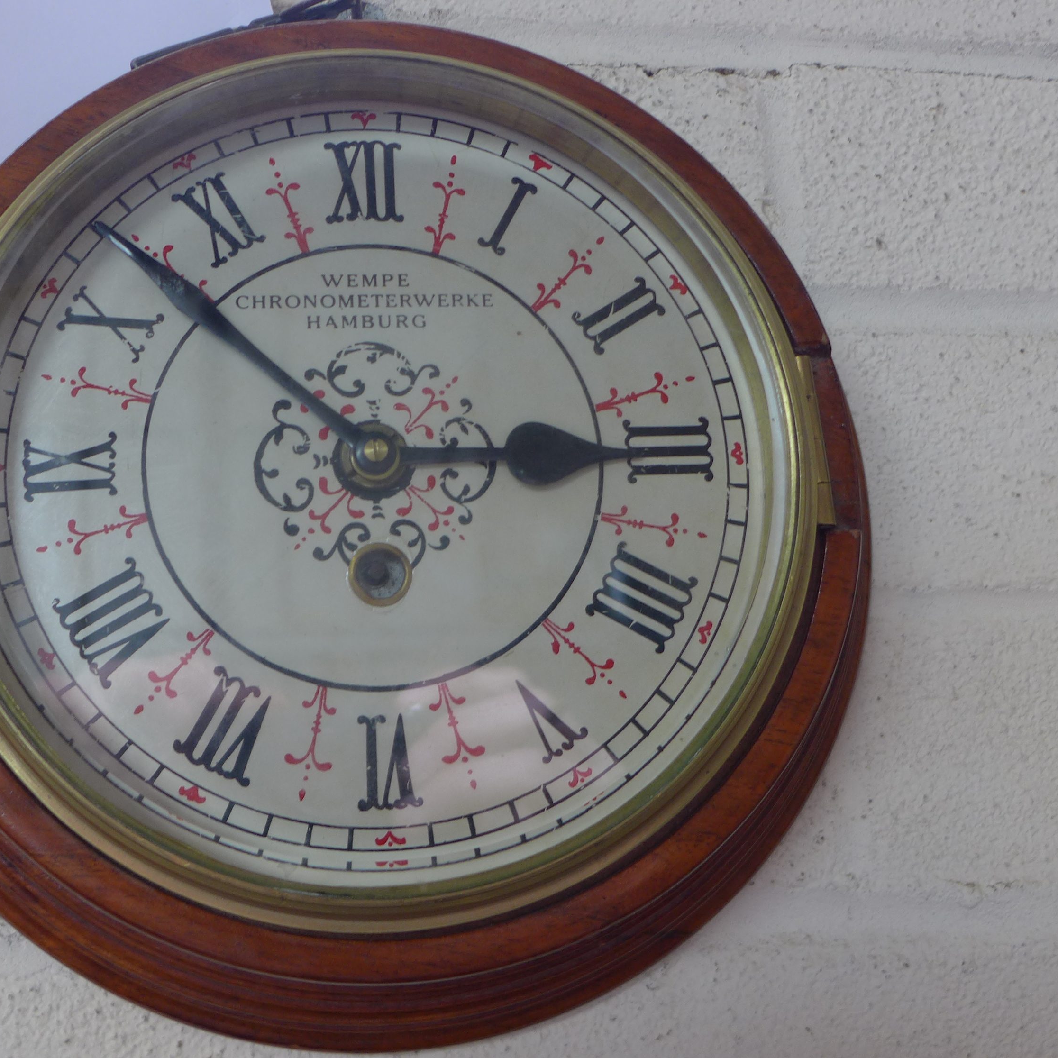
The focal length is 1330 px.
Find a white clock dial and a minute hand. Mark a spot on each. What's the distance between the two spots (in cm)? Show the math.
White clock dial: pixel (328, 565), depth ~ 30.8 cm
Minute hand: pixel (226, 330), depth ~ 31.6 cm
Gap in the image plane ~ 6.1 cm
Depth gap = 31.6 - 30.8 = 0.8 cm
Straight-line distance = sqrt(gap in the image plane**2 + depth gap**2) = sqrt(6.1**2 + 0.8**2) = 6.2 cm
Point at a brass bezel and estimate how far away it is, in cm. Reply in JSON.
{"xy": [403, 900], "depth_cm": 28.5}
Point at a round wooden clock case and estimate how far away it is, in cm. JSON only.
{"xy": [288, 957], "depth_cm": 28.4}
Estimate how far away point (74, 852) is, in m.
0.286
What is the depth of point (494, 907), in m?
0.289
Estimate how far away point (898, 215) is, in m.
0.362
